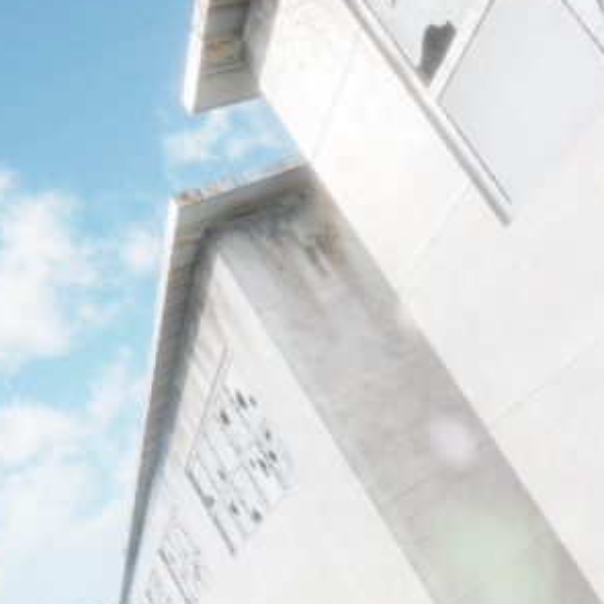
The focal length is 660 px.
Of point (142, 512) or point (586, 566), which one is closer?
point (586, 566)

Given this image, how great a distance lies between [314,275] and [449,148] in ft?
14.2

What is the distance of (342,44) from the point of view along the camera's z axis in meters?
5.08

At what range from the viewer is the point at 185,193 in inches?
316

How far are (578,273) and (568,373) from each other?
0.72 metres

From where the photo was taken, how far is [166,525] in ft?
58.6

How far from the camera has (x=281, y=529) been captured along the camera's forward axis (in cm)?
1014

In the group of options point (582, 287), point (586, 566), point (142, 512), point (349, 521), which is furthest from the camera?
point (142, 512)

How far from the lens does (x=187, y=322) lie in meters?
10.4

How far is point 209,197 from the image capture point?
810 cm

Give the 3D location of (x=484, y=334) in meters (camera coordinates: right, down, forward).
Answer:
(1.35, 0.24, 4.69)

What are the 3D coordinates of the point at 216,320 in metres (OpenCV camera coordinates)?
(-1.10, 0.29, 9.34)

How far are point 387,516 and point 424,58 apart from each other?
16.2ft

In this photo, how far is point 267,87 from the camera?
244 inches

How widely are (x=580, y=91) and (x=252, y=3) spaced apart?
3919 mm

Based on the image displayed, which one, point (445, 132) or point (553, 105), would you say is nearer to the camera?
point (445, 132)

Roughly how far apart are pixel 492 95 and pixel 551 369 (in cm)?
381

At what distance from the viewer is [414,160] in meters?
4.78

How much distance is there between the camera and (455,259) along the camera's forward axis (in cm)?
472

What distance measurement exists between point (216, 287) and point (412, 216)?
4386 mm

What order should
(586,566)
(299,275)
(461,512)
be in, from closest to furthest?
(586,566), (461,512), (299,275)

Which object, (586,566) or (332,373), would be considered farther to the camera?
(332,373)

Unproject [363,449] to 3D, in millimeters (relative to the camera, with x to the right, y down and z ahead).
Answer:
(731, 1727, 7507)
